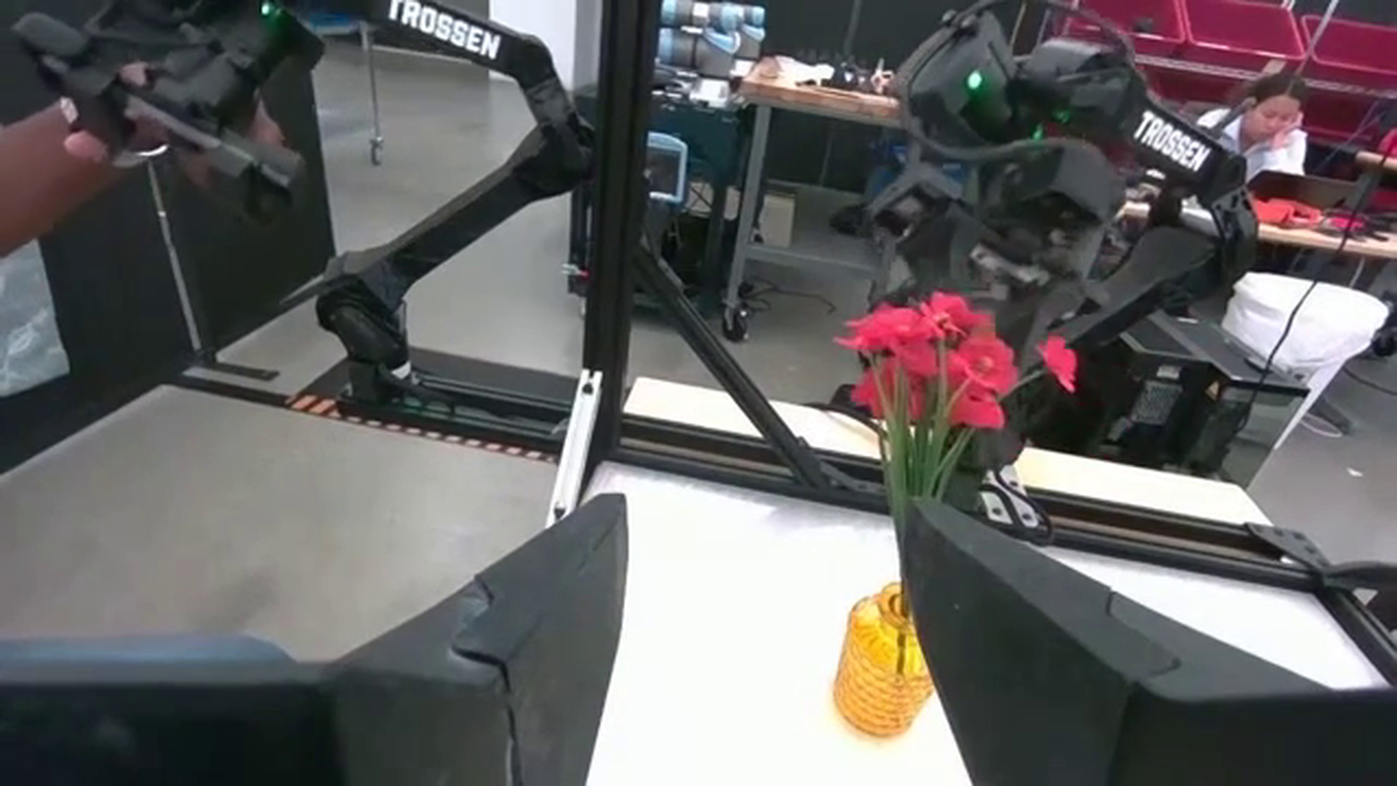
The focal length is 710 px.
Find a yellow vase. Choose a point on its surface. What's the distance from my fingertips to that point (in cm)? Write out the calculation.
Where the fingertips would meet: at (770, 516), depth ~ 10.9 cm
Yellow vase: at (885, 686), depth ~ 46.8 cm
Forward = object depth - fingertip depth = 46.8 - 10.9 = 35.9 cm
Right of the fingertips ~ 11.2 cm
Down from the fingertips ~ 17.5 cm
Straight-line distance = sqrt(forward**2 + right**2 + down**2) = sqrt(35.9**2 + 11.2**2 + 17.5**2) = 41.5 cm
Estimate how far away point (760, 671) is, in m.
0.524
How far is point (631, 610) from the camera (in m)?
0.558
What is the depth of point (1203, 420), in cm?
206.3
